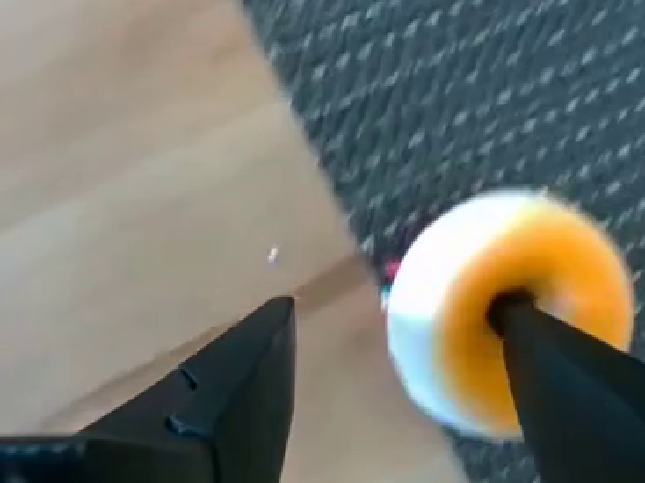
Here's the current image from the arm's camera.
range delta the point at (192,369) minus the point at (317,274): -0.058 m.
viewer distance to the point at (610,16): 0.130 m.
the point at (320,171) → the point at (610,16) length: 0.078 m.
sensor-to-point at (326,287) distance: 0.134 m.
